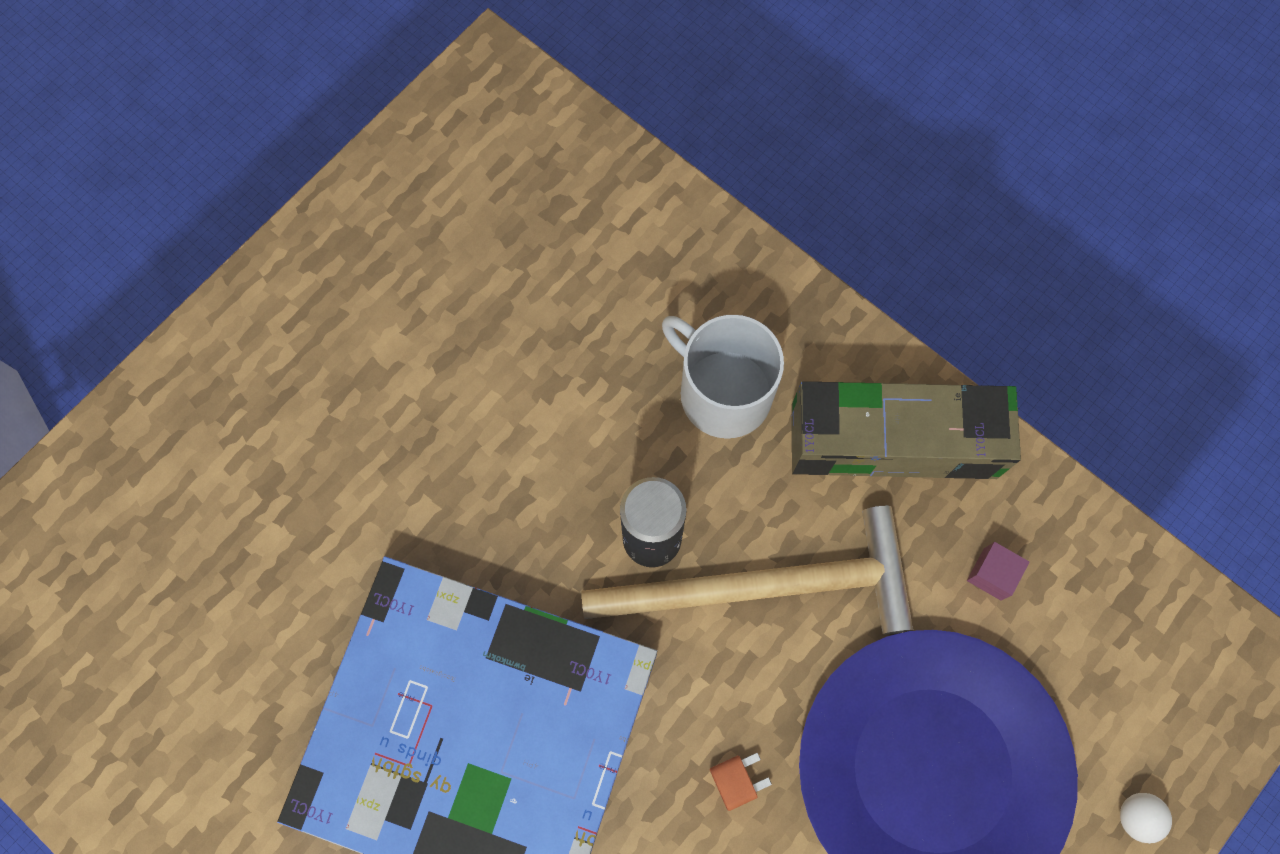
**Question:** Check whether the charger located at column 737, row 781 lies at a greater depth than the surface at column 251, row 89. True or false?
**Answer:** false

**Question:** Check whether the ball located at column 1146, row 818 lies at a greater depth than the surface at column 1109, row 103. True or false?
**Answer:** false

**Question:** Check whether the surface at column 851, row 278 lies at a greater depth than the box located at column 467, row 726. True or false?
**Answer:** true

